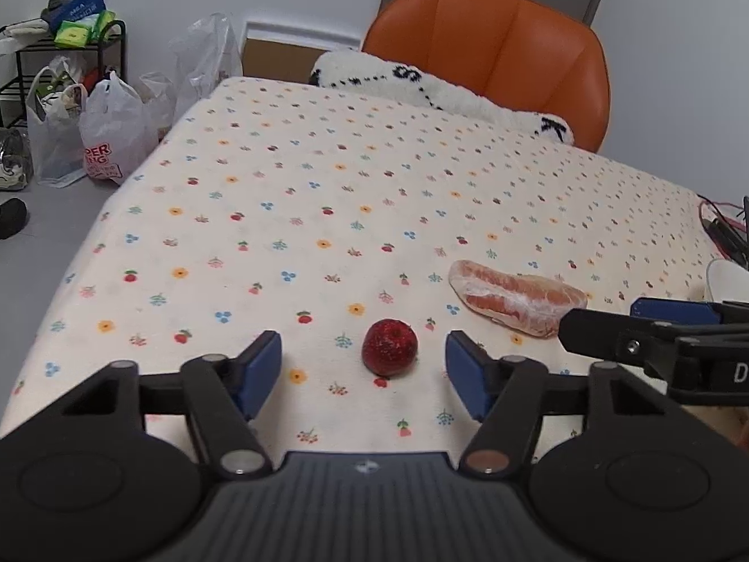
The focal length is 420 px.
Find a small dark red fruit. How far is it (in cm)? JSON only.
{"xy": [390, 346], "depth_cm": 16.9}
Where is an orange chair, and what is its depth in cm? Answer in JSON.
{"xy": [494, 44], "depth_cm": 72.4}
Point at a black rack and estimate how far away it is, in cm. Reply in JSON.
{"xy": [122, 52], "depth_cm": 136.5}
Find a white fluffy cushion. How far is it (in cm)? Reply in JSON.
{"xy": [443, 95], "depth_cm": 67.6}
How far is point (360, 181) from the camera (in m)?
0.291
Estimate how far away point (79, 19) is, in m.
1.154
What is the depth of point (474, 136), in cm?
41.2
